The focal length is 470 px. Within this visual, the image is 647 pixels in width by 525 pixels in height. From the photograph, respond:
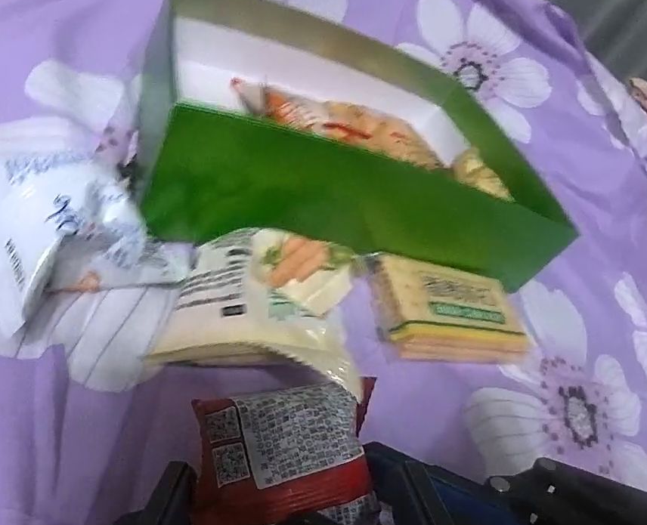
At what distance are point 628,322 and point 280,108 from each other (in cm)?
43.6

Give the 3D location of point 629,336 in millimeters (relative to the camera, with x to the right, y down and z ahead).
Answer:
(332, 63, 420)

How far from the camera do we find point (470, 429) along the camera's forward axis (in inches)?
8.37

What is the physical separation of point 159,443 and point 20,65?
250 mm

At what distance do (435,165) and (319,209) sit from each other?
155mm

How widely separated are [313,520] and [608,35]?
138.1 cm

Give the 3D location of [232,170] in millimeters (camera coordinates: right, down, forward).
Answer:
(-36, -37, 181)

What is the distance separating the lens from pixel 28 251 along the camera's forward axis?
5.01 inches

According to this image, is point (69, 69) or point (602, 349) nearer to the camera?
point (69, 69)

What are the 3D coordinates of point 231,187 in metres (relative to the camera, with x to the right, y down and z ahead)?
(-0.037, -0.031, 0.188)

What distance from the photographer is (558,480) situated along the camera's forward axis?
0.414 feet

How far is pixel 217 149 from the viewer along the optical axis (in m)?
0.171

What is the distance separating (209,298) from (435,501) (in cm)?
10.4

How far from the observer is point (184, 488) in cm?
9.5

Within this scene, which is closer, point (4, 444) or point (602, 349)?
point (4, 444)

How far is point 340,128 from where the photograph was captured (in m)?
0.271

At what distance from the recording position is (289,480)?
107mm

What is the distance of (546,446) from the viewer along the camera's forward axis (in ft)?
0.762

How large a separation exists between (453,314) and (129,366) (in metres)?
0.165

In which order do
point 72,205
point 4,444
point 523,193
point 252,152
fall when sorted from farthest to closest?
point 523,193
point 252,152
point 72,205
point 4,444

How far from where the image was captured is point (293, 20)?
1.057 ft

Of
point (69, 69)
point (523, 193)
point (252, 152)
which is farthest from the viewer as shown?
point (523, 193)

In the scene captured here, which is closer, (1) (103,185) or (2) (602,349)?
(1) (103,185)
